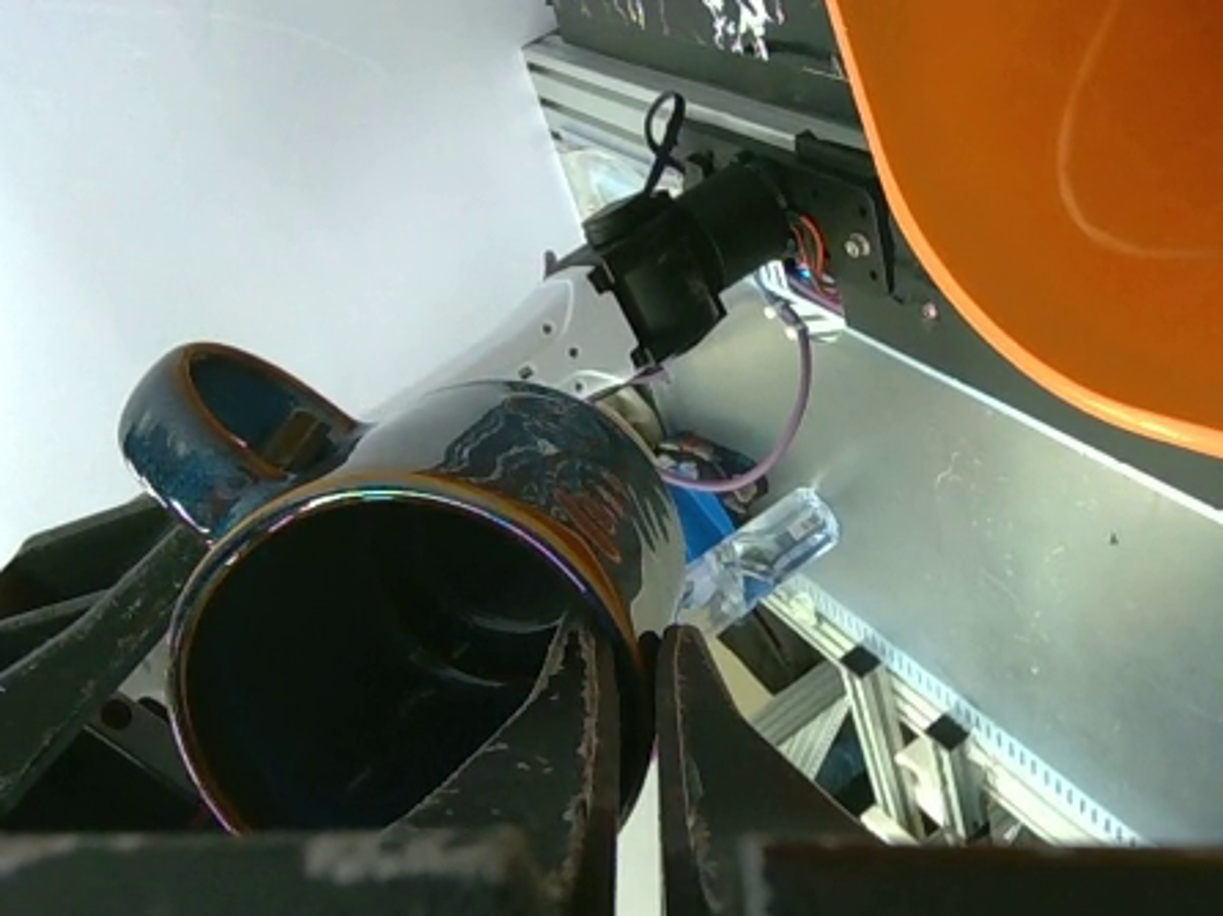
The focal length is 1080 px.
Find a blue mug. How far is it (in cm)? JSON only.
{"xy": [385, 585], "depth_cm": 18.0}
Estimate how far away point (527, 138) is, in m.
0.888
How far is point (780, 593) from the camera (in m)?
1.074
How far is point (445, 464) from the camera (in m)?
0.132
